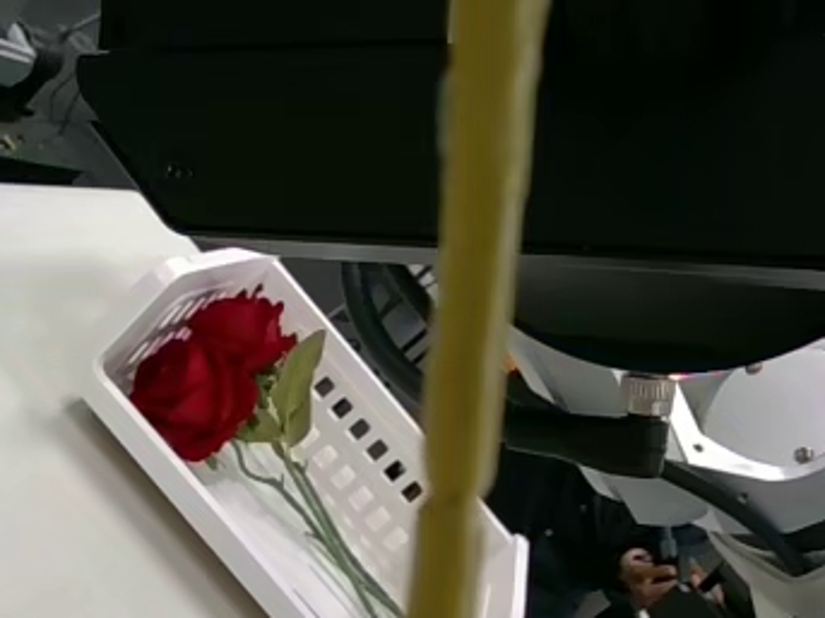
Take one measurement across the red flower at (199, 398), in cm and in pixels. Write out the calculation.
Actual span ~ 8.5 cm
Edges: (154, 353), (234, 433)
Apparent span = sqrt((234 - 154)**2 + (433 - 353)**2) = 113 px
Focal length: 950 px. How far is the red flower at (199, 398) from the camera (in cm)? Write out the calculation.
Depth = focal length * actual span / apparent span = 950 * 8.5 / 113 = 71.5 cm
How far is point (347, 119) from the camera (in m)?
0.094
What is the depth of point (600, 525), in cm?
168.7
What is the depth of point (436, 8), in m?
0.088
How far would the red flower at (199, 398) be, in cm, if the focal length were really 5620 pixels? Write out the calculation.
Depth = focal length * actual span / apparent span = 5620 * 8.5 / 113 = 422.7 cm
